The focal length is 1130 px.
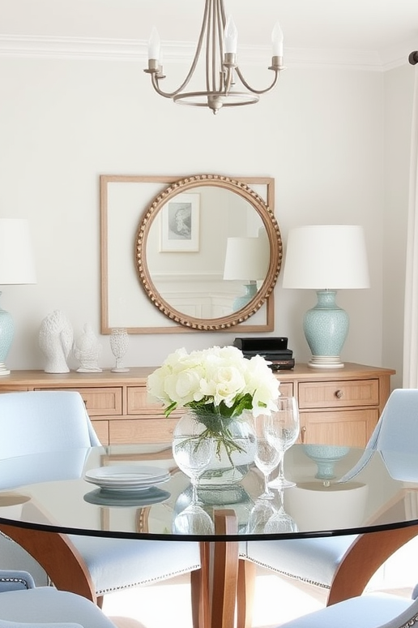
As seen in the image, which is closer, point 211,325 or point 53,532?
point 53,532

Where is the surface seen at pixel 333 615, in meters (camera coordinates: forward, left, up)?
(2.57, -0.29, -0.70)

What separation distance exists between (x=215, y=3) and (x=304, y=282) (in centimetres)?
266

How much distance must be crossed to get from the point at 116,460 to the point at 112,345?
2462mm

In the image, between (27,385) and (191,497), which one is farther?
(27,385)

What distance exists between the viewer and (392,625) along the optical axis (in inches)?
85.6

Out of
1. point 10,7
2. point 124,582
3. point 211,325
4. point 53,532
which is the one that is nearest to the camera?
point 53,532

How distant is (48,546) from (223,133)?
3682 mm

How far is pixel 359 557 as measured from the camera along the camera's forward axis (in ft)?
9.14

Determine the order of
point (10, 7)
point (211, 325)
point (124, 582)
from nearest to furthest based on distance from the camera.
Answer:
point (124, 582) → point (10, 7) → point (211, 325)

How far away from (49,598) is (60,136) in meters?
3.48

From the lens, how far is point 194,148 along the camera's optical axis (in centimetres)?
598

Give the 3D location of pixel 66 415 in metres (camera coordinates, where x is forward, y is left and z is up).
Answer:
(3.76, 0.47, -0.34)

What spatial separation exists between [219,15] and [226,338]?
309 cm

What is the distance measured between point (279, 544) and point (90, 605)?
764 millimetres

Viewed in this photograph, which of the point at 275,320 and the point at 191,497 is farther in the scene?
the point at 275,320

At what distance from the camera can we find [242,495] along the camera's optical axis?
2.70m

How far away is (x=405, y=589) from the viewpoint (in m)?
4.47

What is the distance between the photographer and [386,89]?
20.5ft

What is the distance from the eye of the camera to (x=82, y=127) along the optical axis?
5.82 metres

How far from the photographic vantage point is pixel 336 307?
590cm

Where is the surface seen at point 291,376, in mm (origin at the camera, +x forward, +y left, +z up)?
(5454, -398, -304)

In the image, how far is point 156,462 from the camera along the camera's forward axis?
3.22 metres
